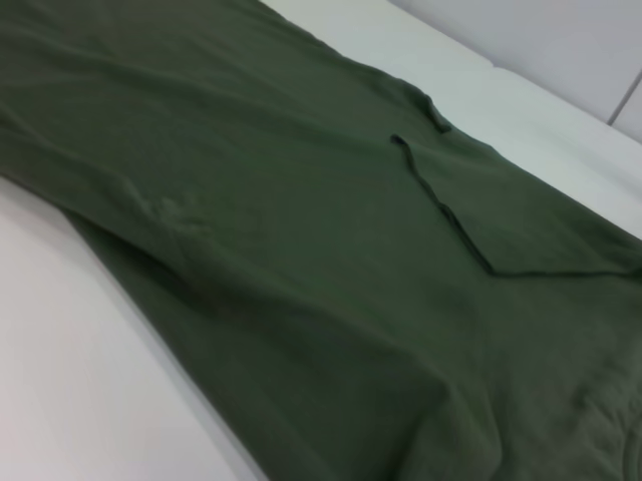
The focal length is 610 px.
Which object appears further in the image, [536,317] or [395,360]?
[536,317]

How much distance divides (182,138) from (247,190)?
0.067m

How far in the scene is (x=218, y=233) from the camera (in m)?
0.362

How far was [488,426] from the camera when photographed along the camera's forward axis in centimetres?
31.5

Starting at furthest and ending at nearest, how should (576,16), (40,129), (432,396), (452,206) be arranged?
(576,16)
(452,206)
(40,129)
(432,396)

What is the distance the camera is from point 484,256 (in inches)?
17.20

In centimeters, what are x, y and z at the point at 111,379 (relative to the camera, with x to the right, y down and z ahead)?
(-8.4, 5.6, 25.6)

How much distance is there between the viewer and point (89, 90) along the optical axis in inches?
17.47

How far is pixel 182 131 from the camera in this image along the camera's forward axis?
0.441 metres

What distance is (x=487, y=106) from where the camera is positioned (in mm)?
739

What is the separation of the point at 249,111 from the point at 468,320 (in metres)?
0.250

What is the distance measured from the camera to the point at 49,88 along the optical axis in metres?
0.426

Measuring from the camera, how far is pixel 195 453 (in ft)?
0.811

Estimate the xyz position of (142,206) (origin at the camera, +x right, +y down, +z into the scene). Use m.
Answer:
(-0.098, -0.022, 0.354)

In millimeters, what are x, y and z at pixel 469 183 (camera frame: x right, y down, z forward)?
(133, -52, 520)

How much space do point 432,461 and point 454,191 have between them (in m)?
0.269

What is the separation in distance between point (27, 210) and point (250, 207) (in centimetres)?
12.9

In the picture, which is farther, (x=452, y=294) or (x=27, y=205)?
(x=452, y=294)

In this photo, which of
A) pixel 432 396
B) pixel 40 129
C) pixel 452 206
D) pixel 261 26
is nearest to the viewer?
pixel 432 396

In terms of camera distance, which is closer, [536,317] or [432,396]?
[432,396]

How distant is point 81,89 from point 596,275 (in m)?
0.402

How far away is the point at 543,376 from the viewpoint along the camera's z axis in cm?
35.9

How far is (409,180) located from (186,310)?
25.1 centimetres
